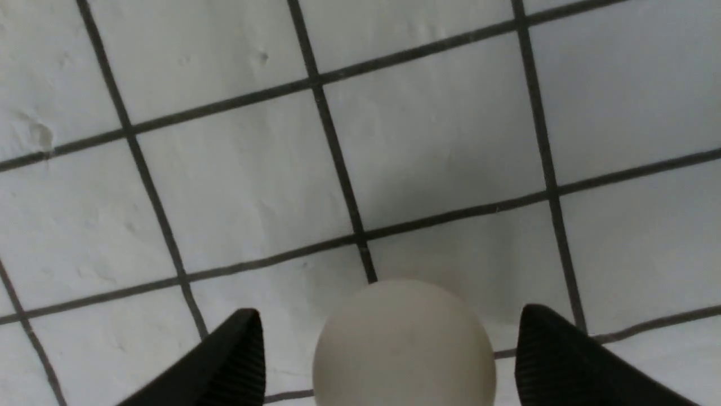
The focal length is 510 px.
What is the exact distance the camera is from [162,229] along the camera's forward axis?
0.439 feet

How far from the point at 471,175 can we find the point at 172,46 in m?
0.08

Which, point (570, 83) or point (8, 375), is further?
point (8, 375)

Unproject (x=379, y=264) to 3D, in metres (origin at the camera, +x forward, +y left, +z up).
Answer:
(0.131, -0.002, -0.014)

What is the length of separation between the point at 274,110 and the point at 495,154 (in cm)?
5.4

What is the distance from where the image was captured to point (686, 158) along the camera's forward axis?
0.12 m

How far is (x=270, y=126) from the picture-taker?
0.409 ft

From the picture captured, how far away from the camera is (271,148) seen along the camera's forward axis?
4.96 inches

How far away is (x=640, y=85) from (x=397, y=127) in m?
0.06

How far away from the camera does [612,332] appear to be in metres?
0.13

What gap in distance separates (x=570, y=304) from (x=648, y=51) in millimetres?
62

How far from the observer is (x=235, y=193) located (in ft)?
0.42

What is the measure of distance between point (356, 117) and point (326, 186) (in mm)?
19

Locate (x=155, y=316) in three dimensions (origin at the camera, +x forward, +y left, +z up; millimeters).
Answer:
(140, 59, -28)

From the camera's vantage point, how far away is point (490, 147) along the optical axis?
0.400 ft

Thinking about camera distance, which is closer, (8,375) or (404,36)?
(404,36)

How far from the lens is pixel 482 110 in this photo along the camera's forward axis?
4.73 inches

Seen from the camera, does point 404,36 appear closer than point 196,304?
Yes

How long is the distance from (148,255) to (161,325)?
2.0 cm

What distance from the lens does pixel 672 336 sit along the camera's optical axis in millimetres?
130

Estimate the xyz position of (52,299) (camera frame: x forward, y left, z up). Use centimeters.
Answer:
(14.1, 8.8, -2.4)
